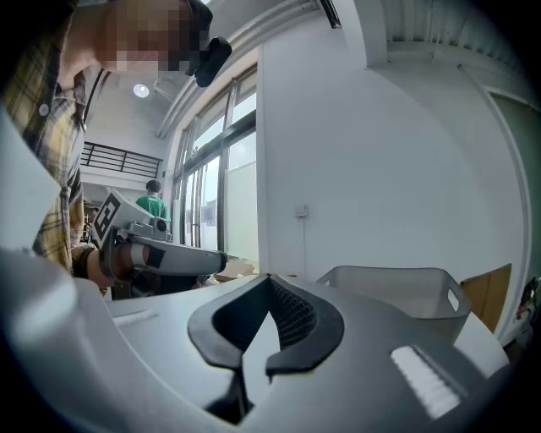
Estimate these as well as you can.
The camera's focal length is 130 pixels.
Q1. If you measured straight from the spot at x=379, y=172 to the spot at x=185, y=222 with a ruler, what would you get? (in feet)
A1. 10.9

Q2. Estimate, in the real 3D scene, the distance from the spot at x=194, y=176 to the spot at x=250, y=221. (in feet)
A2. 6.3

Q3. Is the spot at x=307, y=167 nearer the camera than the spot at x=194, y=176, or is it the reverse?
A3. spot at x=307, y=167

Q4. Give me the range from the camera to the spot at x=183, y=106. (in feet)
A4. 9.5

